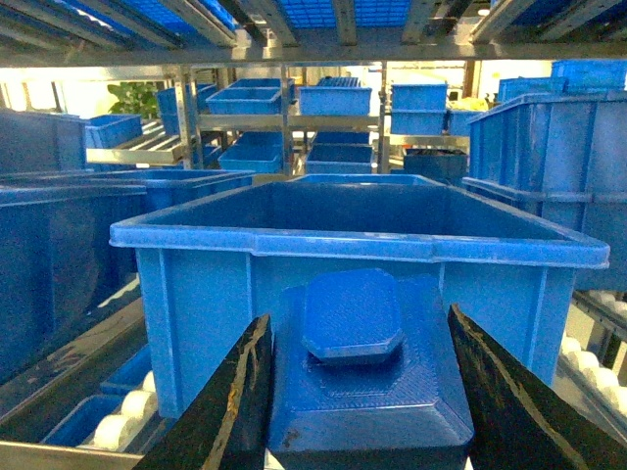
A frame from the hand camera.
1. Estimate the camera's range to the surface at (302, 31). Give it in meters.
0.937 meters.
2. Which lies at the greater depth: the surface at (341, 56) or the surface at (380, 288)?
The surface at (341, 56).
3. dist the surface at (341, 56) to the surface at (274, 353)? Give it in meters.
1.006 meters.
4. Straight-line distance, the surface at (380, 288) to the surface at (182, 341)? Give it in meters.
0.270 meters.
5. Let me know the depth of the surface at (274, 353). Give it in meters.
0.083 meters.
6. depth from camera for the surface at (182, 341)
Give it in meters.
0.312 meters.
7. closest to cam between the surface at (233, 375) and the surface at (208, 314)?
The surface at (233, 375).
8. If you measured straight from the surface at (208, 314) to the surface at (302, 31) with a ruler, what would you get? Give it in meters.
0.849 meters.
